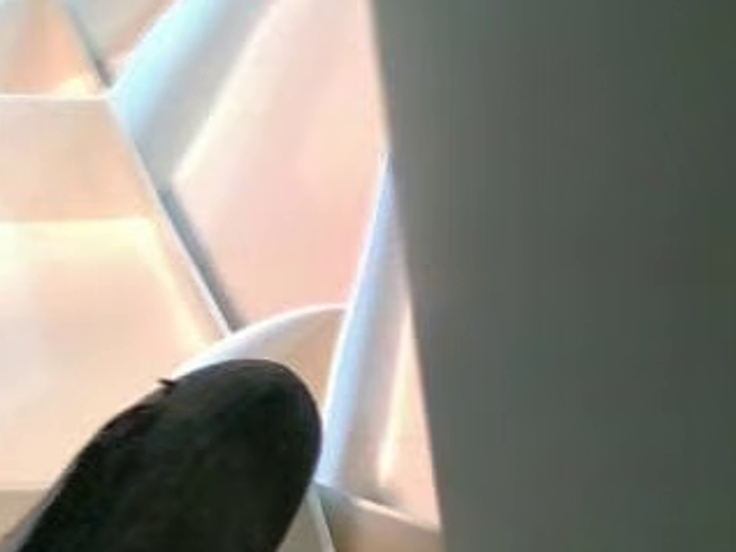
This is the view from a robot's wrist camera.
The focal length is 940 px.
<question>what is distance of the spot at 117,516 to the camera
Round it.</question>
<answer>approximately 7 centimeters</answer>
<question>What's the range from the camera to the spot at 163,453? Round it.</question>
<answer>approximately 8 centimeters</answer>
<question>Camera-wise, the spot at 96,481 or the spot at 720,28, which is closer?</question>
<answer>the spot at 720,28</answer>
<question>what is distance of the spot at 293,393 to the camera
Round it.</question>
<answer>approximately 10 centimeters</answer>
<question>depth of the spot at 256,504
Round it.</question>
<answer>approximately 8 centimeters</answer>
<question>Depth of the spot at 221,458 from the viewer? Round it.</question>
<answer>approximately 8 centimeters</answer>
